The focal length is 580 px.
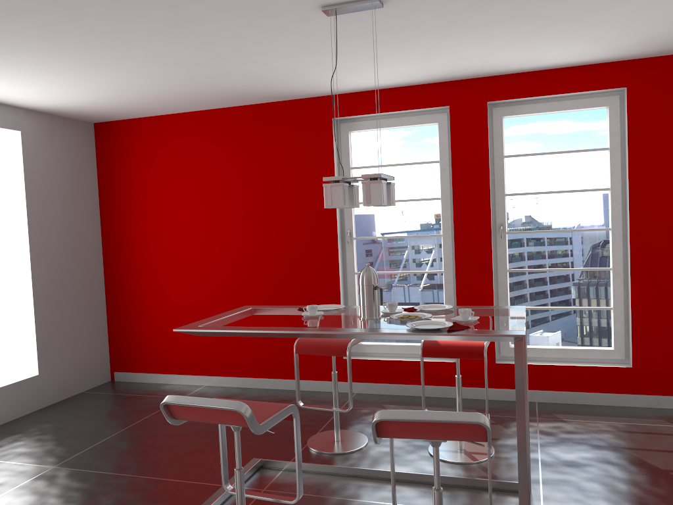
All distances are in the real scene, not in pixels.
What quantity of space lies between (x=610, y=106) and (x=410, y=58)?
167 cm

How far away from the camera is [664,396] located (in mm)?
4366

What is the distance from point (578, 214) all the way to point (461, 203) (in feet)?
2.99

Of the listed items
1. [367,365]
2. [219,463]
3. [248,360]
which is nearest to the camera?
[219,463]

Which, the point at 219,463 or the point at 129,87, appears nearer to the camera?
the point at 219,463

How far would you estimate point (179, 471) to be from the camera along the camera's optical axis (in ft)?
11.9

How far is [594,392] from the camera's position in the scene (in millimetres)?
4524

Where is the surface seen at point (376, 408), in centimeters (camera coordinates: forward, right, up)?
(468, 32, -125)

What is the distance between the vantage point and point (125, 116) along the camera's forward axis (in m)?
5.53

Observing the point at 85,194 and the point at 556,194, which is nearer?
the point at 556,194

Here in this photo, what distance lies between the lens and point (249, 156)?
17.4 ft

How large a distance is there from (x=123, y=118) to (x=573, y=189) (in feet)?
13.5

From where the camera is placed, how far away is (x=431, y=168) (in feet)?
16.2

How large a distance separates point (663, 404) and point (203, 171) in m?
4.29

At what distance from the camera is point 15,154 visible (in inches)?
197

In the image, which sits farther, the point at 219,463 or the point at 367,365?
the point at 367,365

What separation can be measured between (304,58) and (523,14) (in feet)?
4.65

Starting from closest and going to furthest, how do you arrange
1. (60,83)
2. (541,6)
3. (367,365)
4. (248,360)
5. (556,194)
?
(541,6)
(60,83)
(556,194)
(367,365)
(248,360)

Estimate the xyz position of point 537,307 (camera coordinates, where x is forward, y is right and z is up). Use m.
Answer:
(4.73, 1.63, -0.44)

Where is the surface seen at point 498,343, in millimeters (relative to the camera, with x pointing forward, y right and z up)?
(4849, 1348, -757)

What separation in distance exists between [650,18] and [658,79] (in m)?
1.01

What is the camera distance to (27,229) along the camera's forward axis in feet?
16.4

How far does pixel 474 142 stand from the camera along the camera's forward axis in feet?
15.4
